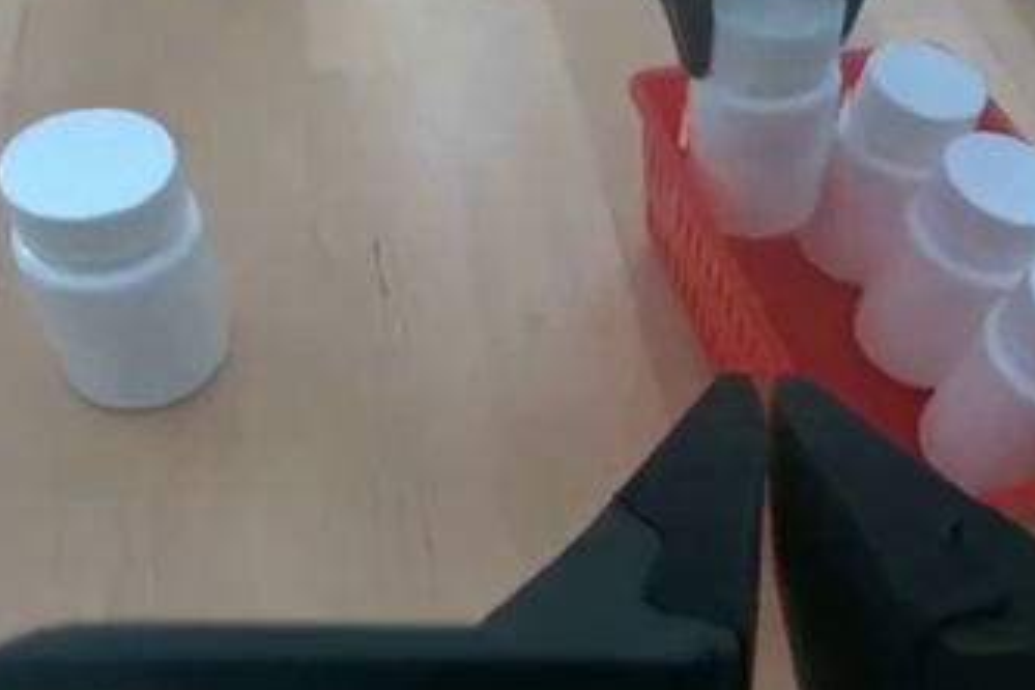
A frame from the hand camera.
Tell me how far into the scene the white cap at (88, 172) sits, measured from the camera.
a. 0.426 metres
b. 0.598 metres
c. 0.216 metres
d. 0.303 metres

c. 0.216 metres

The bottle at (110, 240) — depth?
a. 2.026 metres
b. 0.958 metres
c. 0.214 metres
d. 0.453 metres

c. 0.214 metres

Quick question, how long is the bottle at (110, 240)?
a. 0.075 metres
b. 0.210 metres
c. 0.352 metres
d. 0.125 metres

a. 0.075 metres

